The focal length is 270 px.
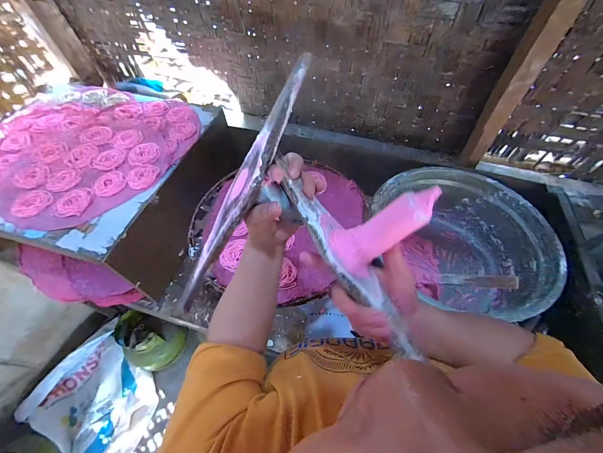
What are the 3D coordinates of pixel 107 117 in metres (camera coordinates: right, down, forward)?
(-0.551, -0.310, 0.763)

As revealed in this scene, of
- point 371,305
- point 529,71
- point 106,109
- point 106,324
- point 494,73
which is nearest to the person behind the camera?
point 371,305

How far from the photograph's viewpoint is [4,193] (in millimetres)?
606

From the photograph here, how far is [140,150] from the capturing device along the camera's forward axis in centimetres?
67.9

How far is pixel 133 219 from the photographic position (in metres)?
0.56

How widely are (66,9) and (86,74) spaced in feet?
0.68

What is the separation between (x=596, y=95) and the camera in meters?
0.63

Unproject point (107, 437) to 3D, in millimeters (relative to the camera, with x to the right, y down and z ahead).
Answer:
(-796, 866, 1124)

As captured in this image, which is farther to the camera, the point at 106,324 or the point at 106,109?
the point at 106,324

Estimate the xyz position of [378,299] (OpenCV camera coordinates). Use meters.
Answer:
(0.079, 0.075, 0.274)

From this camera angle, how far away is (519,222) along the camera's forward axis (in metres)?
0.67

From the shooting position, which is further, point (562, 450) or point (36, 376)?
point (36, 376)

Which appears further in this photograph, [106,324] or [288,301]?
[106,324]

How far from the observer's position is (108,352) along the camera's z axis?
1.26 meters

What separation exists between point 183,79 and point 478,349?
1370 mm

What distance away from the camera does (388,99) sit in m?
0.81

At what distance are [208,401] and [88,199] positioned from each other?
558 millimetres

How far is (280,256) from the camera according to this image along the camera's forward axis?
36.9 centimetres

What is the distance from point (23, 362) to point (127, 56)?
1.28 metres

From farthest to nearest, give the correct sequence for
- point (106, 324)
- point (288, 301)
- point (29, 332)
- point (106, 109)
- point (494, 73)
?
point (106, 324) → point (29, 332) → point (106, 109) → point (494, 73) → point (288, 301)

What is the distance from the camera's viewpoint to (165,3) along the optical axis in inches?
32.10

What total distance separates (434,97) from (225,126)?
621 millimetres

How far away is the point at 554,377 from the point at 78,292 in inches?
38.13
